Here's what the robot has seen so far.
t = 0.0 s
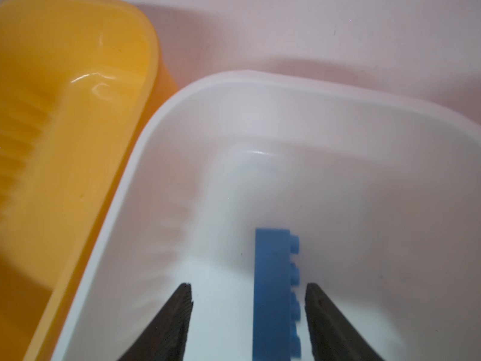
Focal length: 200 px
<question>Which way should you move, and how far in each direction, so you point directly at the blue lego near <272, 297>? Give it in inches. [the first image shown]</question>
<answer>Just 0.6 inches right and 0.5 inches down.</answer>
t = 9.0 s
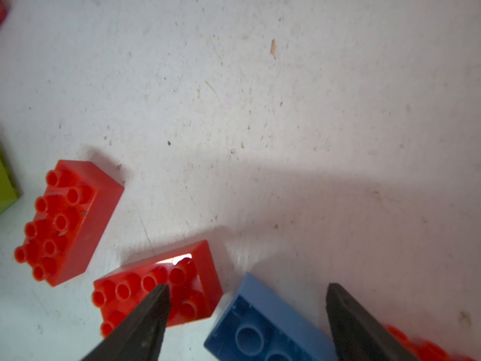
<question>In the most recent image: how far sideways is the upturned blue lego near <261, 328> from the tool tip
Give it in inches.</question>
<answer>Best guess: 0.3 inches right.</answer>
